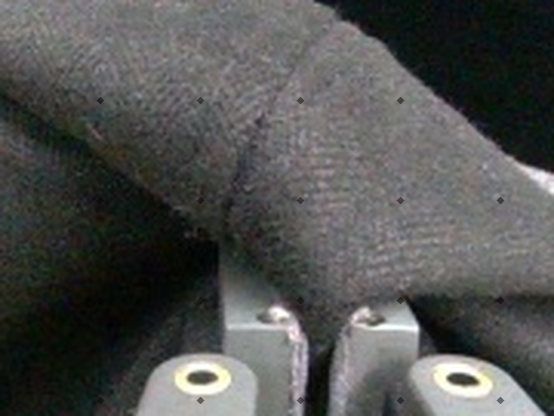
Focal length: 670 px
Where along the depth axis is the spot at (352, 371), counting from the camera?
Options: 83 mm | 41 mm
83 mm
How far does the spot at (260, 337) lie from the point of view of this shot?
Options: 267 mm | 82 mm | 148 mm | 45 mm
82 mm
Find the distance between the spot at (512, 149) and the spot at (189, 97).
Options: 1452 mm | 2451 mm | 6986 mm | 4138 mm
1452 mm
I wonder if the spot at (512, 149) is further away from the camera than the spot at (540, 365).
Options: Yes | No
Yes
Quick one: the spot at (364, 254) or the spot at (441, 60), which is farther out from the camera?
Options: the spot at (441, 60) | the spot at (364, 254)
the spot at (441, 60)
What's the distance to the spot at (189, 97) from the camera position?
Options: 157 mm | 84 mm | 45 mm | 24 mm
84 mm
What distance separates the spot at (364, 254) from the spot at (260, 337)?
17 mm
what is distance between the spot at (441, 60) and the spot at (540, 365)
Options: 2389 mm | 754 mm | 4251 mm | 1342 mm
1342 mm
